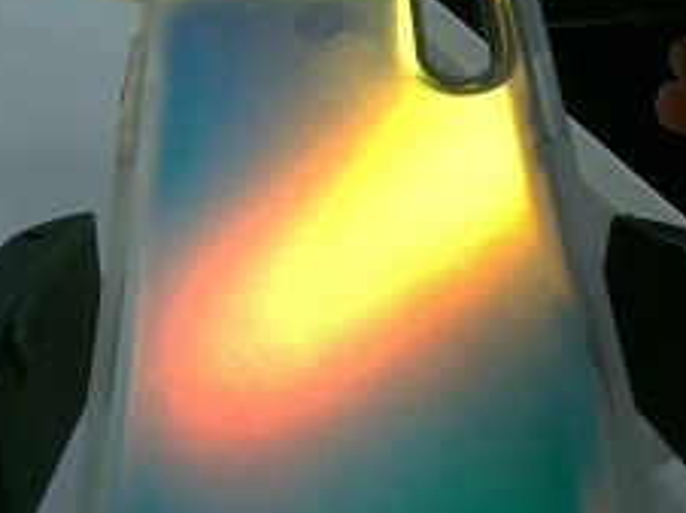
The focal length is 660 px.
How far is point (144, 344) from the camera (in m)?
0.085
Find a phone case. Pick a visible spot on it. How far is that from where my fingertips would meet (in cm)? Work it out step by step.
Where the fingertips would meet: at (341, 257), depth: about 11.2 cm
Phone case: at (350, 453), depth: about 7.8 cm
Forward = object depth - fingertip depth = 7.8 - 11.2 = -3.4 cm
Right of the fingertips: about -0.2 cm
Down from the fingertips: about 2.3 cm
Distance = sqrt(forward^2 + right^2 + down^2) = sqrt((-3.4)^2 + (-0.2)^2 + 2.3^2) = 4.1 cm
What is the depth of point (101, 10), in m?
0.362
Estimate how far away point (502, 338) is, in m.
0.083
